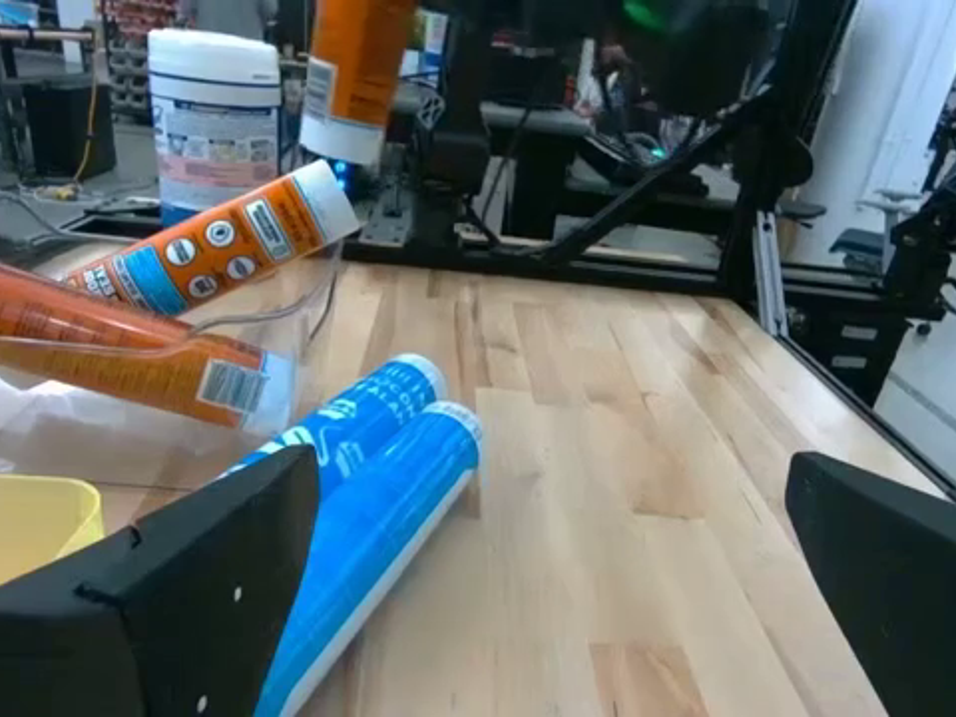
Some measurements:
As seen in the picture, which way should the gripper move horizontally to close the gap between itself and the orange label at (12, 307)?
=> left
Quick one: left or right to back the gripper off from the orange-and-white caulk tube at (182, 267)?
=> right
